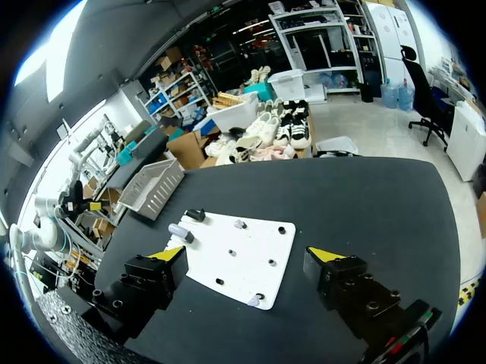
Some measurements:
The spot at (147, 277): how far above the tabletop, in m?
Relative to the tabletop, the height of the spot at (147, 277) is 0.216 m.

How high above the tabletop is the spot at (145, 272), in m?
Measured up from the tabletop, the spot at (145, 272) is at 0.219 m.

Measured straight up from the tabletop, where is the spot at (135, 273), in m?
Relative to the tabletop, the height of the spot at (135, 273) is 0.220 m.

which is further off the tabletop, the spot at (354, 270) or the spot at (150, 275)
The one that's higher is the spot at (150, 275).

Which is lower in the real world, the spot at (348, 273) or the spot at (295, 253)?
Of the spot at (348, 273) and the spot at (295, 253), the spot at (295, 253) is lower.

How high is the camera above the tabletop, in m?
The lens's height over the tabletop is 0.263 m.

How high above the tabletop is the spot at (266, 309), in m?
The spot at (266, 309) is 0.000 m above the tabletop.

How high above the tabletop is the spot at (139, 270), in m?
Measured up from the tabletop, the spot at (139, 270) is at 0.221 m.

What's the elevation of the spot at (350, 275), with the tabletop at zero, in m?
The spot at (350, 275) is 0.177 m above the tabletop.

